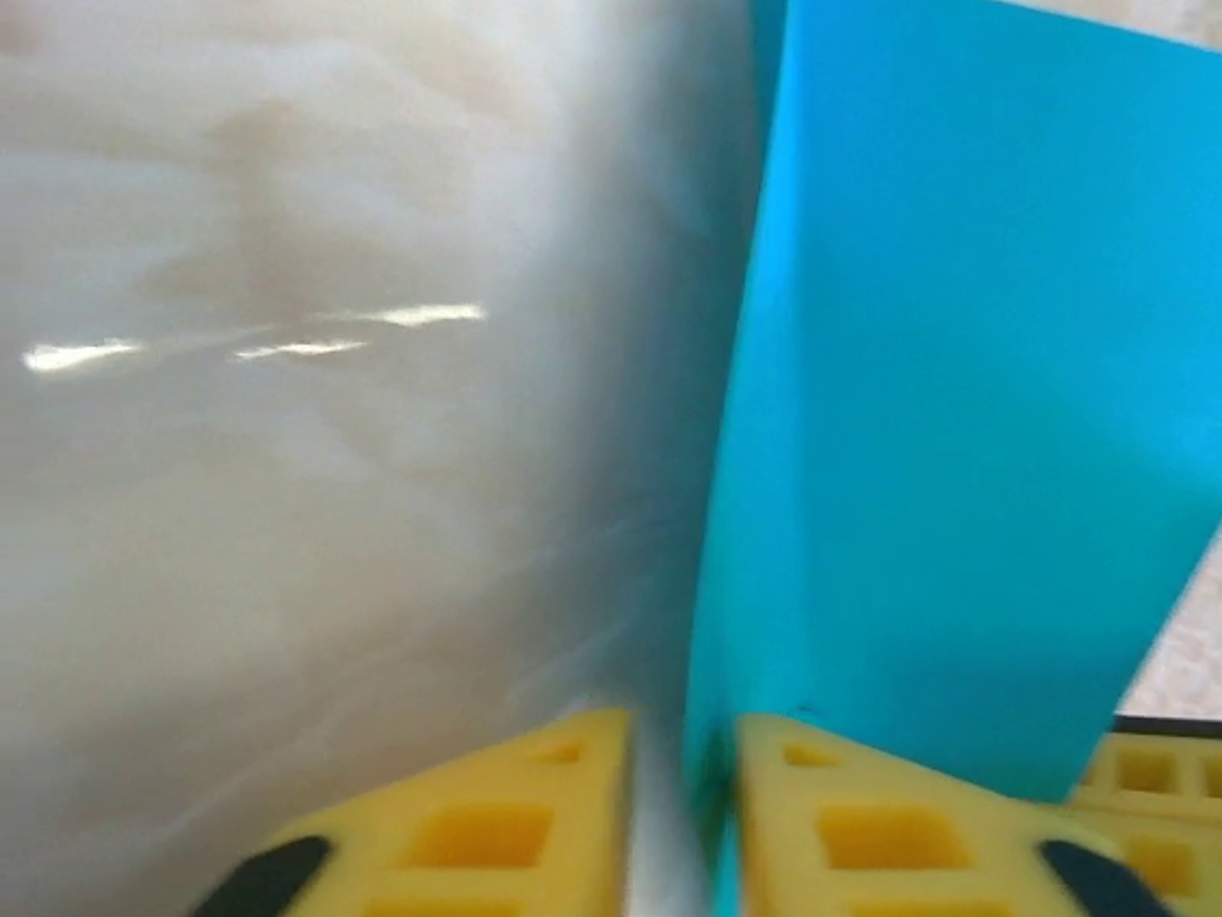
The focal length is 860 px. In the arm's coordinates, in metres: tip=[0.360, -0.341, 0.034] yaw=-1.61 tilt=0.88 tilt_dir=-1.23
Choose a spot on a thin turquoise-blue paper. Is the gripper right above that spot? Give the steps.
Thin turquoise-blue paper: at (1062, 250)
Where the gripper would land: (678, 748)
Offset right in the image ≈ 0.037 m
Offset up in the image ≈ 0.054 m
Image right, in the arm's axes = (cos(yaw), sin(yaw)) = (cos(-1.61), sin(-1.61)) = (-0.039, -0.999)
Image up, in the arm's axes = (-sin(yaw), cos(yaw)) = (0.999, -0.039)
Move = offset right · image right + offset up · image up = 0.037 · (-0.039, -0.999) + 0.054 · (0.999, -0.039) = (0.053, -0.039) m
Target = tip + move = (0.360, -0.341) + (0.053, -0.039) = (0.413, -0.380) m
Distance to move = √(0.053² + (-0.039)²) = 0.066 m
Lined up (within 0.02 m)? 0.066 ≥ 0.02, so no
